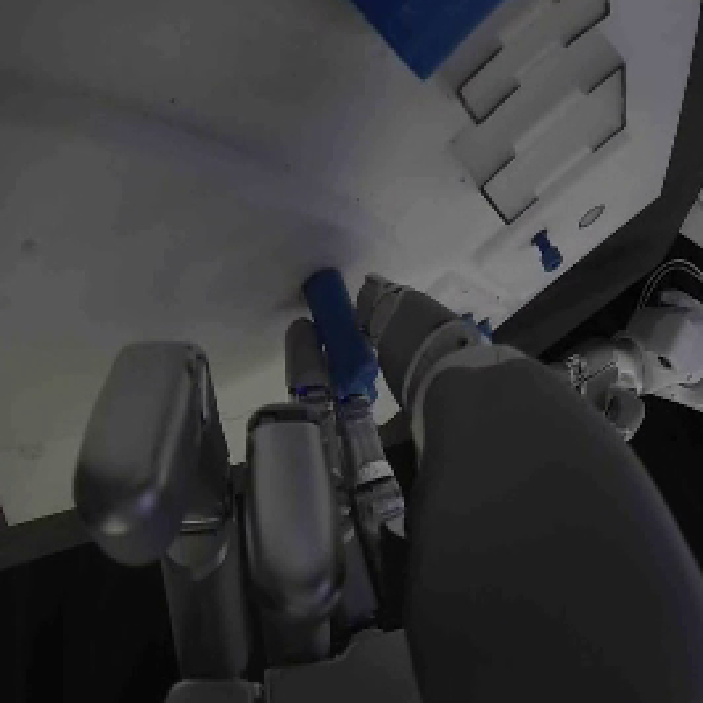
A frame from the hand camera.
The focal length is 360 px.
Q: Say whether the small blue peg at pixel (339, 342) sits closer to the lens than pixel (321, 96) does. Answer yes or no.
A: no
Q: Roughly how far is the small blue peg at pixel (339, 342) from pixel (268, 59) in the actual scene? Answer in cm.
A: About 7.8 centimetres, straight-line.
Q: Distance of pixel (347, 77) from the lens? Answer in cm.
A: About 9.1 centimetres from the camera.
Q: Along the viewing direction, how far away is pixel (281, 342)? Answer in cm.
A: That's 16.2 centimetres.
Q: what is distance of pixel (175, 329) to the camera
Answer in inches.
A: That's 4.6 inches.
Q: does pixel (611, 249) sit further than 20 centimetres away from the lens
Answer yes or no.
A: yes
